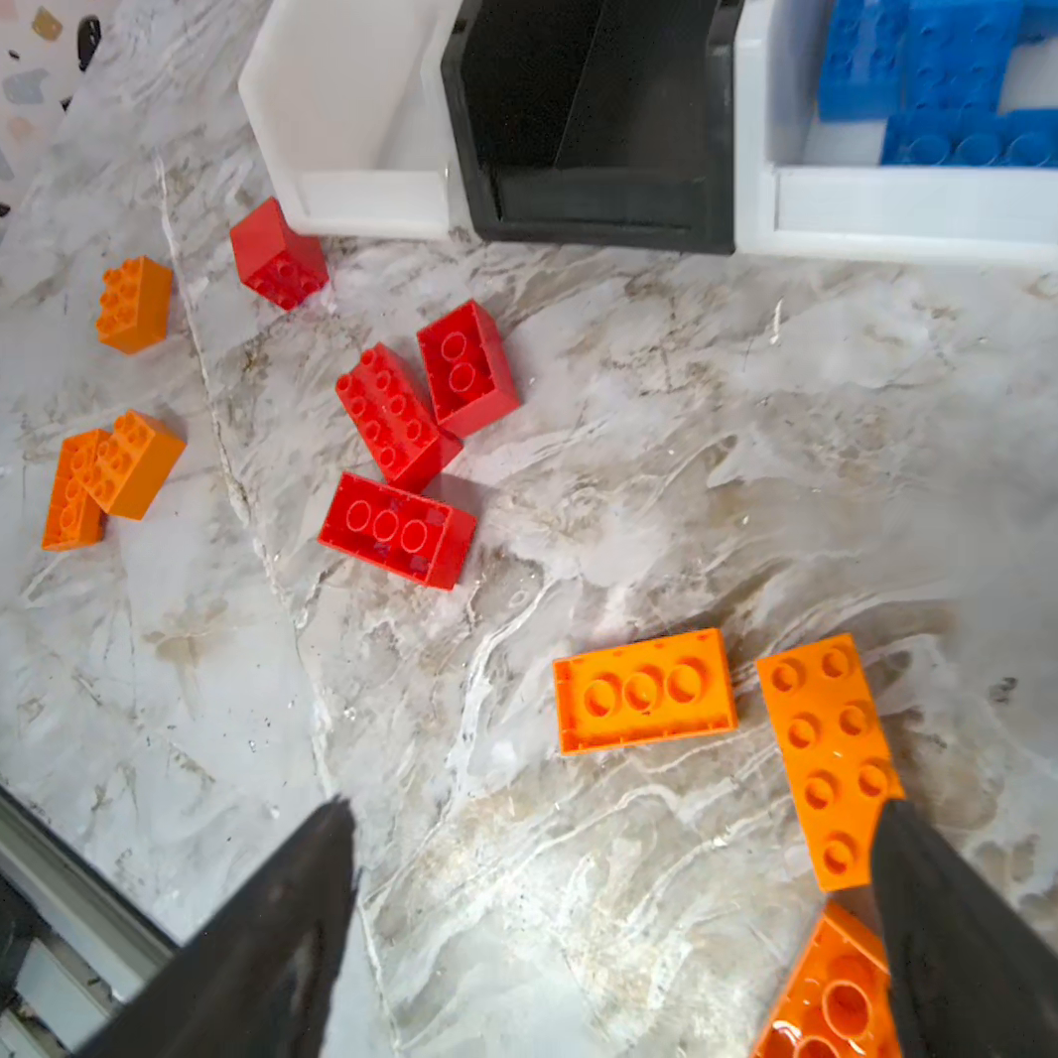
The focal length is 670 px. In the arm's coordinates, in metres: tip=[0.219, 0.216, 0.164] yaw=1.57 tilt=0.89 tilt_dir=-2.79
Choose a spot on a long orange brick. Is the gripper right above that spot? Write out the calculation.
Long orange brick: pixel (825, 758)
Going straight down, the gripper lands at: (783, 766)
Gap right in the image: about 0.016 m
Gap up in the image: about 0.004 m
Image right, in the arm's axes = (cos(yaw), sin(yaw)) = (cos(1.57), sin(1.57)) = (0.001, 1.000)
Image up, in the arm's axes = (-sin(yaw), cos(yaw)) = (-1.000, 0.001)
Move = gap right * image right + gap up * image up = 0.016 * (0.001, 1.000) + 0.004 * (-1.000, 0.001) = (-0.004, 0.016) m
Target = tip + move = (0.219, 0.216) + (-0.004, 0.016) = (0.215, 0.232) m
Distance to move = sqrt((-0.004)^2 + 0.016^2) = 0.016 m
Lined up (within 0.02 m)? 0.016 < 0.02, so yes
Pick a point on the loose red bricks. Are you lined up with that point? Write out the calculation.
Loose red bricks: pixel (398, 528)
Going straight down, the gripper lands at: (783, 766)
Gap right in the image: about -0.149 m
Gap up in the image: about 0.086 m
Image right, in the arm's axes = (cos(yaw), sin(yaw)) = (cos(1.57), sin(1.57)) = (0.001, 1.000)
Image up, in the arm's axes = (-sin(yaw), cos(yaw)) = (-1.000, 0.001)
Move = gap right * image right + gap up * image up = -0.149 * (0.001, 1.000) + 0.086 * (-1.000, 0.001) = (-0.086, -0.149) m
Target = tip + move = (0.219, 0.216) + (-0.086, -0.149) = (0.133, 0.067) m
Distance to move = sqrt((-0.086)^2 + (-0.149)^2) = 0.172 m
Lined up (within 0.02 m)? 0.172 >= 0.02, so no
